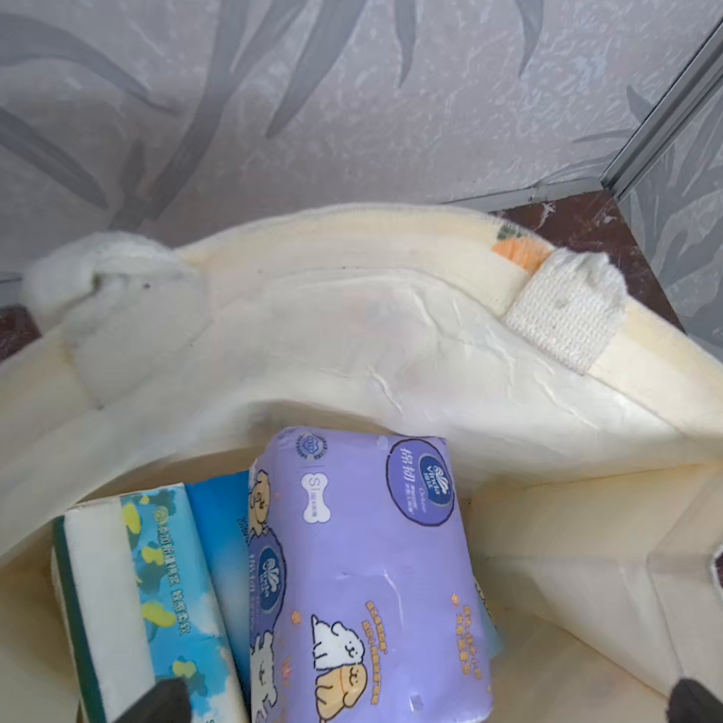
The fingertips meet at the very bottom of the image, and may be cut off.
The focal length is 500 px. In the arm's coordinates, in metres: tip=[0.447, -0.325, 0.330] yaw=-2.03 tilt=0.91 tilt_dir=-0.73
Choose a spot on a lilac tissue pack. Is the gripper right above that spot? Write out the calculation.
Lilac tissue pack: pixel (371, 677)
Going straight down, the gripper lands at: (337, 678)
Error right in the image ≈ 0.014 m
Error up in the image ≈ 0.000 m
Image right, in the arm's axes = (cos(yaw), sin(yaw)) = (cos(-2.03), sin(-2.03)) = (-0.443, -0.896)
Image up, in the arm's axes = (-sin(yaw), cos(yaw)) = (0.896, -0.443)
Move = error right × image right + error up × image up = 0.014 × (-0.443, -0.896) + 0.000 × (0.896, -0.443) = (-0.006, -0.013) m
New position = tip + move = (0.447, -0.325) + (-0.006, -0.013) = (0.441, -0.338) m
Length of the move = √((-0.006)² + (-0.013)²) = 0.014 m
Lined up (within 0.02 m)? 0.014 < 0.02, so yes
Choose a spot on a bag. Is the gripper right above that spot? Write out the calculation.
Bag: pixel (386, 320)
Going straight down, the gripper lands at: (337, 678)
Error right in the image ≈ 0.005 m
Error up in the image ≈ 0.131 m
Image right, in the arm's axes = (cos(yaw), sin(yaw)) = (cos(-2.03), sin(-2.03)) = (-0.443, -0.896)
Image up, in the arm's axes = (-sin(yaw), cos(yaw)) = (0.896, -0.443)
Move = error right × image right + error up × image up = 0.005 × (-0.443, -0.896) + 0.131 × (0.896, -0.443) = (0.115, -0.063) m
New position = tip + move = (0.447, -0.325) + (0.115, -0.063) = (0.562, -0.388) m
Length of the move = √(0.115² + (-0.063)²) = 0.131 m
Lined up (within 0.02 m)? 0.131 ≥ 0.02, so no
